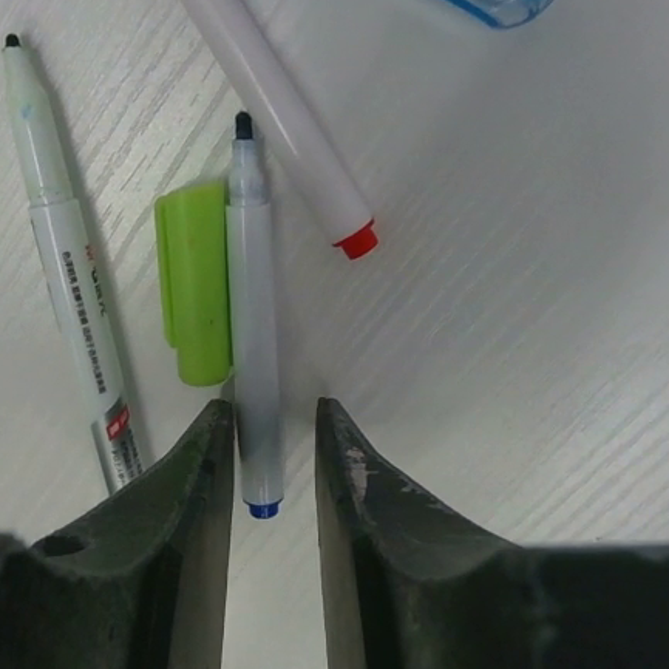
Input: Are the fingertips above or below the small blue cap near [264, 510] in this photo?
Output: Above
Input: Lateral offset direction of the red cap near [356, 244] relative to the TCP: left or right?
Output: Right
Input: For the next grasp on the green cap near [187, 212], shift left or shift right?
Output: Left
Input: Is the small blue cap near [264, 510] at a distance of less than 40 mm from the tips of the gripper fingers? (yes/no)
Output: Yes
